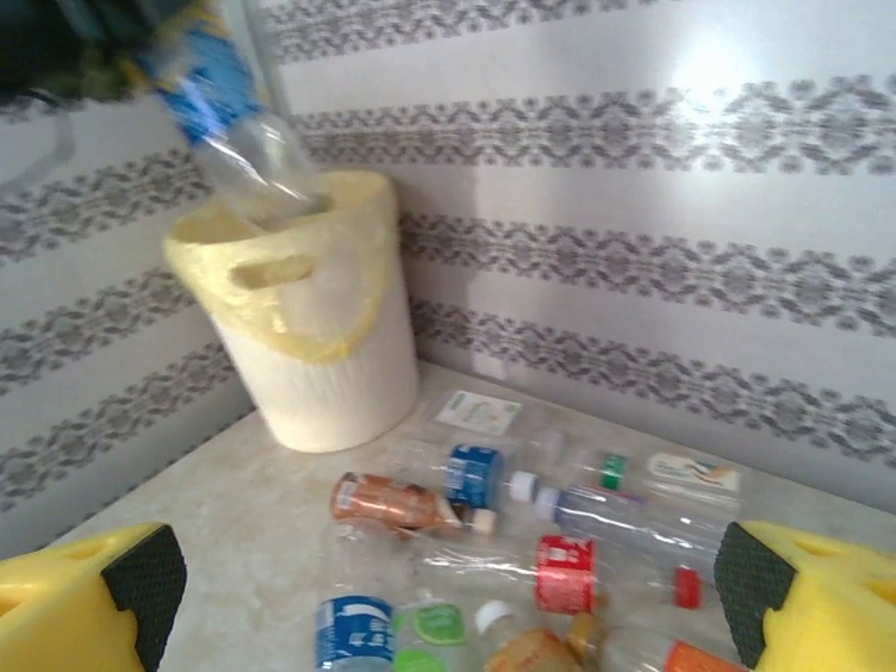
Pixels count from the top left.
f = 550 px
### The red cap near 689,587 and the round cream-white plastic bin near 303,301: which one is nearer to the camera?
red cap

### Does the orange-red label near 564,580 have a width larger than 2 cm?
yes

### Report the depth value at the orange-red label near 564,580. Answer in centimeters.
43.9

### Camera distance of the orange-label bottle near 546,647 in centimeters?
38.8

